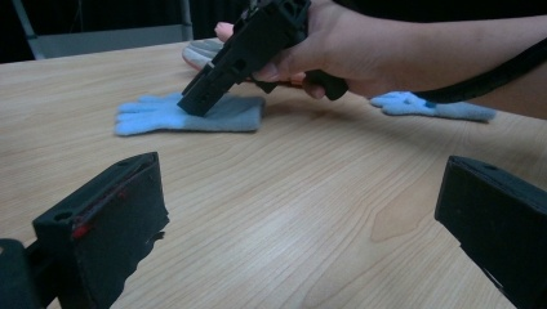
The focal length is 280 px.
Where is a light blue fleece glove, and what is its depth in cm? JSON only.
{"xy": [149, 115], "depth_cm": 25.9}
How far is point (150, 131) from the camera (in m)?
0.247
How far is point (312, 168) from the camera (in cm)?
21.7
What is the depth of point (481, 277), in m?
0.146
